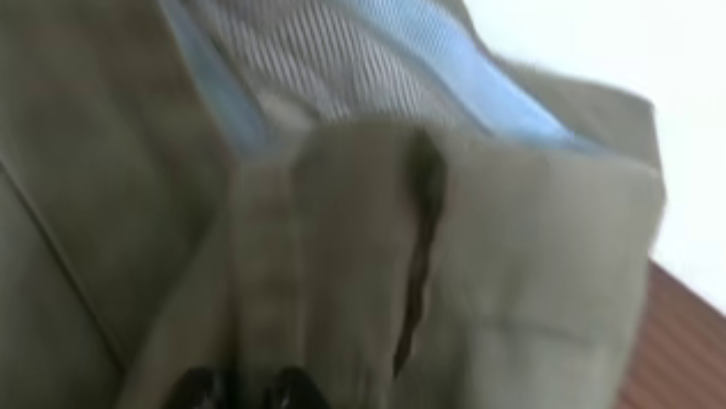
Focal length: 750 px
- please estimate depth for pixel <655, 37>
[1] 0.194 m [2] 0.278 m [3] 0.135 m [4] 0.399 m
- 1
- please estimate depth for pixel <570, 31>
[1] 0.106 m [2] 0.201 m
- 2
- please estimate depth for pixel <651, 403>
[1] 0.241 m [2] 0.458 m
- 1
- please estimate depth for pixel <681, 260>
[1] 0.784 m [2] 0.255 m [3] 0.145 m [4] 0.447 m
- 2
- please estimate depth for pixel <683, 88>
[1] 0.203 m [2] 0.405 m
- 1
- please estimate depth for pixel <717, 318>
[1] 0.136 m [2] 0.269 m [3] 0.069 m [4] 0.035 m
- 2
